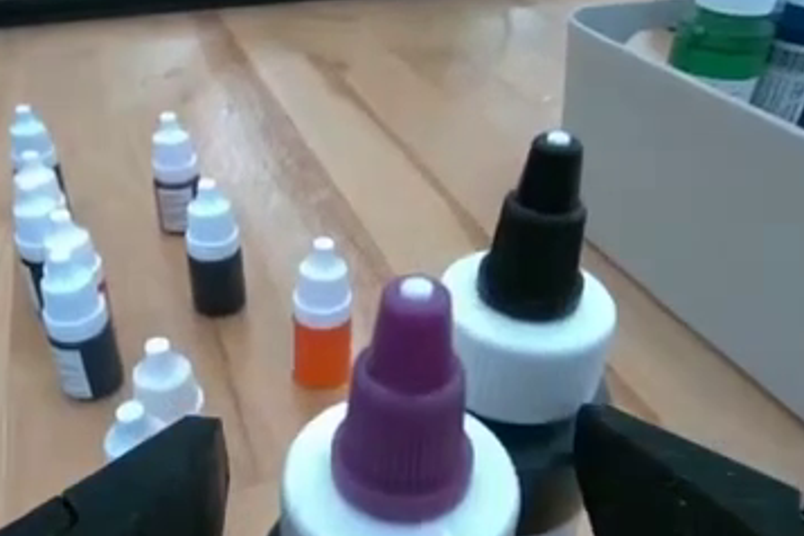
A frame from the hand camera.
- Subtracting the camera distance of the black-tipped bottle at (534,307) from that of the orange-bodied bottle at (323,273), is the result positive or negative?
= positive
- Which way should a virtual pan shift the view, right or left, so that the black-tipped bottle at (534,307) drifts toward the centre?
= right
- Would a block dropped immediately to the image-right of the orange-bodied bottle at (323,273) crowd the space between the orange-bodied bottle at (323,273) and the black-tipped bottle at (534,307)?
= yes
